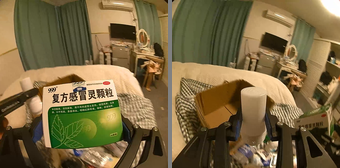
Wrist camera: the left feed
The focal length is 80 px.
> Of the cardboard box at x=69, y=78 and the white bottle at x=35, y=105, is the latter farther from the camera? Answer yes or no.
no
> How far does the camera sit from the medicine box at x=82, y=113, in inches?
around 3.2 in
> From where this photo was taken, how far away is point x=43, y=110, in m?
around 0.082 m
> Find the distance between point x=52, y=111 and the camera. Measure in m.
around 0.082 m
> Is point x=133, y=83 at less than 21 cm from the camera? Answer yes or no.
no
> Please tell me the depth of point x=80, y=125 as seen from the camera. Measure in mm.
around 75 mm
